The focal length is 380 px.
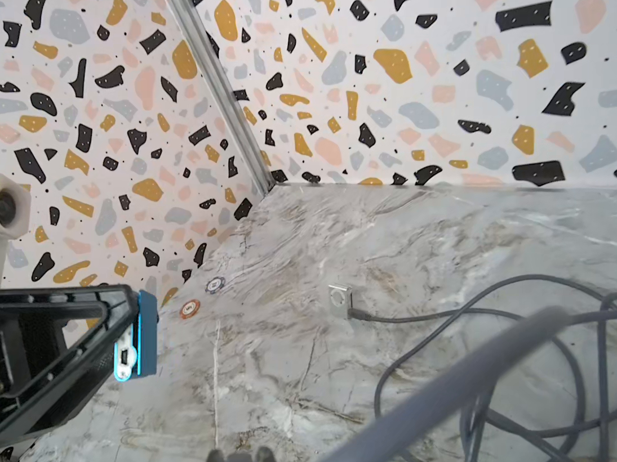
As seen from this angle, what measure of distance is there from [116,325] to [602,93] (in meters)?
0.565

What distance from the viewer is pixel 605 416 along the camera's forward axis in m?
0.337

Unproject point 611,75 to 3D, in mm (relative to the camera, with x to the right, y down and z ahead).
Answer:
(320, -155, 490)

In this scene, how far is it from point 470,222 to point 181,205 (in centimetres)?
52.8

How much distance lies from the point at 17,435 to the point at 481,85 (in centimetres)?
60.4

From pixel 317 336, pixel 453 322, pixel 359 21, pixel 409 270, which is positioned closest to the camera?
pixel 453 322

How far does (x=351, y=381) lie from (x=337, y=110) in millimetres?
446

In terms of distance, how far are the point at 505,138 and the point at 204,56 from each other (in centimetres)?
54.9

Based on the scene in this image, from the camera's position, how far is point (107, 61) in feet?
2.097

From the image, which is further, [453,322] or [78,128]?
[78,128]

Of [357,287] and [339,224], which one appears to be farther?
[339,224]

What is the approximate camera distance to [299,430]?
0.404 meters

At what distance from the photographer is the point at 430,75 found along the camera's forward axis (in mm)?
587

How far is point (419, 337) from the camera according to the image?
447mm

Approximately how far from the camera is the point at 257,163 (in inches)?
34.87

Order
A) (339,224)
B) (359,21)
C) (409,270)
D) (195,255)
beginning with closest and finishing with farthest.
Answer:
(409,270) → (359,21) → (339,224) → (195,255)

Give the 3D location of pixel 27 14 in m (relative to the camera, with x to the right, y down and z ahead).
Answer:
(-0.443, -0.320, 0.544)

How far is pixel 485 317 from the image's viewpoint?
442 mm

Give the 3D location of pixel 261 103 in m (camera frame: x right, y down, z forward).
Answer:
(-0.104, -0.244, 0.790)

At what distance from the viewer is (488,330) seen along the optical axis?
0.429 m

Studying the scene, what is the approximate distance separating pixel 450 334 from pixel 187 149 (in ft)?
1.926

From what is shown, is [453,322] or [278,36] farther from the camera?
[278,36]

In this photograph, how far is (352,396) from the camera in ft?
1.367
